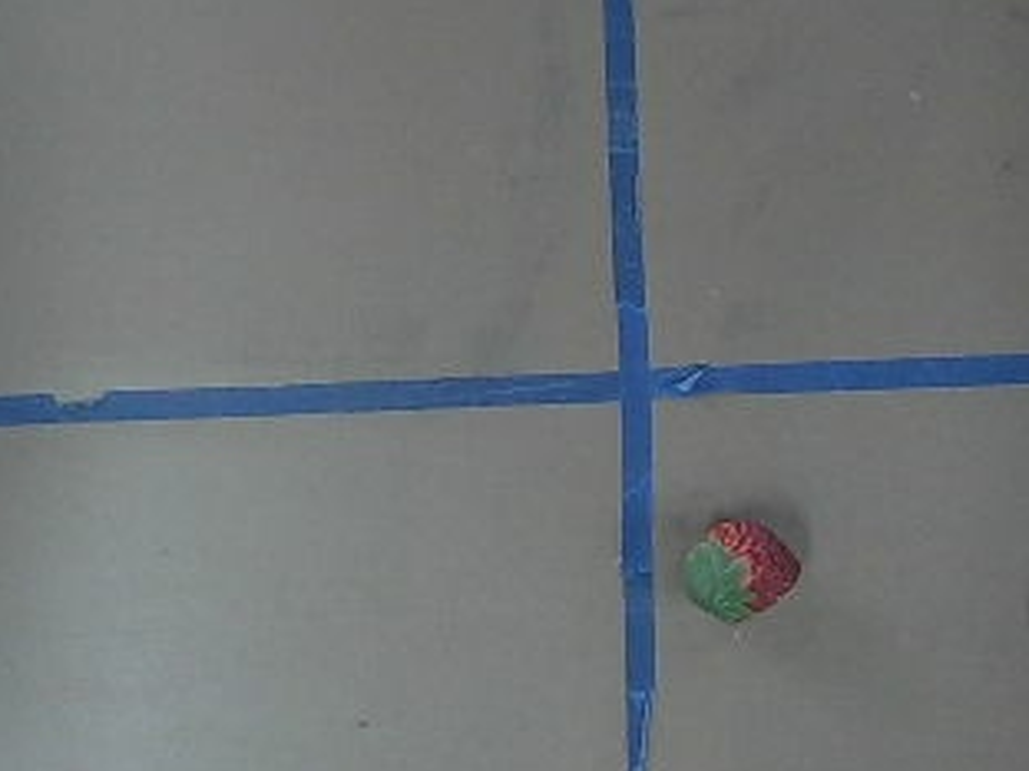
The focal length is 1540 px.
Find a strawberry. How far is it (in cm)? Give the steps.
Location: (742, 570)
Edge pixels: (709, 609), (769, 534)
Apparent size = sqrt((769 - 709)^2 + (609 - 534)^2) = 96 px
Actual size: about 3.1 cm
Depth = focal length * actual size / apparent size = 1540 * 3.1 / 96 = 49.7 cm
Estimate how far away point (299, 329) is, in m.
0.501
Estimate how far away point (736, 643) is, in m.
0.508
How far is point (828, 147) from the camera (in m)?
0.498
